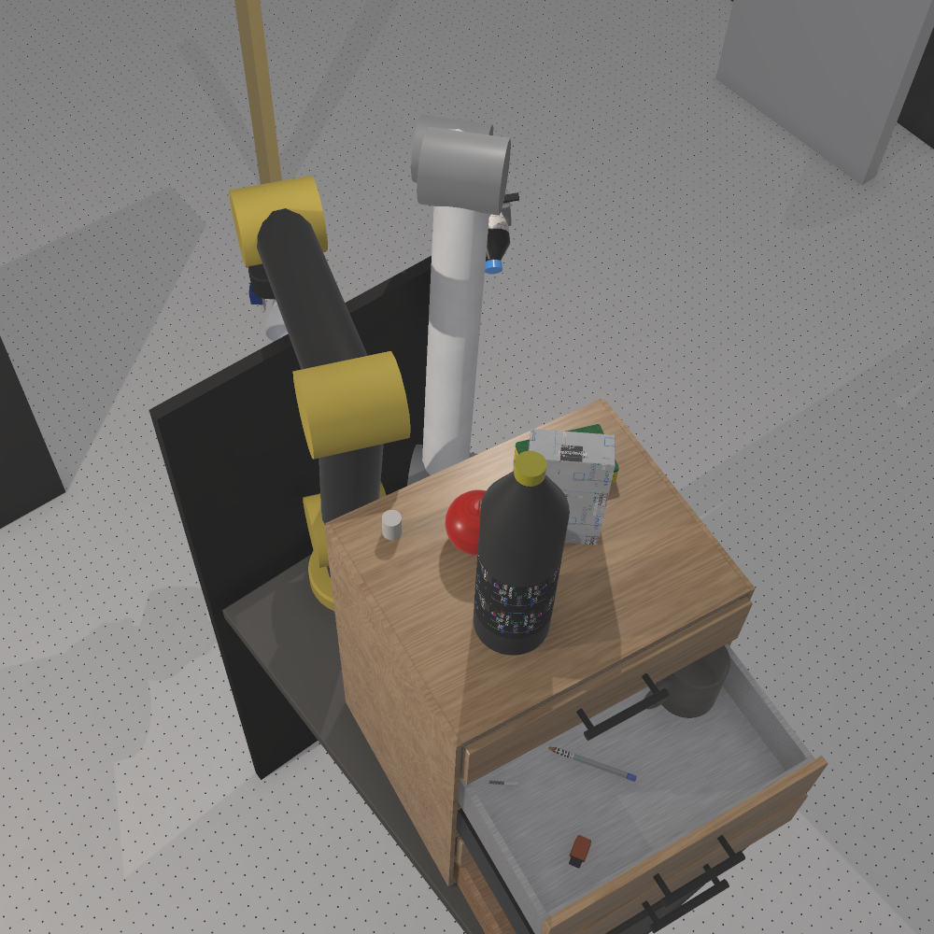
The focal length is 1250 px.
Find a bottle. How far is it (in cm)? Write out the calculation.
Position in the image: (519, 557)
Endpoints: (479, 546), (561, 559)
Size in pixels = √((561 - 479)² + (559 - 546)²) = 83 px
Real size ≈ 8.4 cm
Depth = focal length · real size / size in pixels = 1250 · 8.4 / 83 = 126.5 cm
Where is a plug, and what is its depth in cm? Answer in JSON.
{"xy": [579, 851], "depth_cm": 146.4}
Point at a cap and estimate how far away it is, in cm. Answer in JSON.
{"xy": [391, 525], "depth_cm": 145.8}
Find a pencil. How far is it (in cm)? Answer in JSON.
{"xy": [593, 763], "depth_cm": 152.8}
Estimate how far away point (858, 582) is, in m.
2.934
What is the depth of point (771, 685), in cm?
277.6
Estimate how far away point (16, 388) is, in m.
2.670
